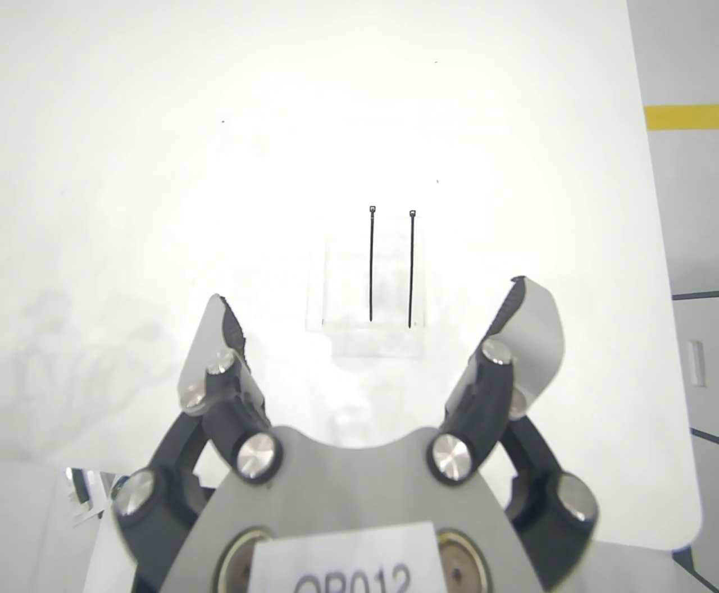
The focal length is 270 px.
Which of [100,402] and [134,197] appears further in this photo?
[134,197]

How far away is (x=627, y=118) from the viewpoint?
0.233 m

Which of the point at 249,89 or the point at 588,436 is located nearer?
the point at 588,436

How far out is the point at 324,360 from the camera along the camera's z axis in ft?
0.743

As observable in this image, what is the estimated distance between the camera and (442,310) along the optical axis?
0.224 meters

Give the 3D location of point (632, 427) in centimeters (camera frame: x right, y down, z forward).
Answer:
(20.8, 11.2, 19.7)

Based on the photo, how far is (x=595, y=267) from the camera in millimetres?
215

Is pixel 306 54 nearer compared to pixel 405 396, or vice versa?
pixel 405 396

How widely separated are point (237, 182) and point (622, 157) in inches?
14.49

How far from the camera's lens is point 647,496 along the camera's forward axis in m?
0.189

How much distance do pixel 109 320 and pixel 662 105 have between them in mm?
606

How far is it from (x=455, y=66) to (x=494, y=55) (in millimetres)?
39

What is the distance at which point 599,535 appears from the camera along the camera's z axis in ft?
0.614

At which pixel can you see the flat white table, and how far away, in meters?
(167, 140), 0.284 meters

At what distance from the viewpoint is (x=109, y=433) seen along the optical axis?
23.3cm

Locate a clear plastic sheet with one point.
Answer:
(342, 336)

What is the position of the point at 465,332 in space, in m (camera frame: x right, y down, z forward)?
(0.088, 0.041, 0.218)

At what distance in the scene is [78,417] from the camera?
9.37 inches

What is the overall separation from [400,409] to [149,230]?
0.314m
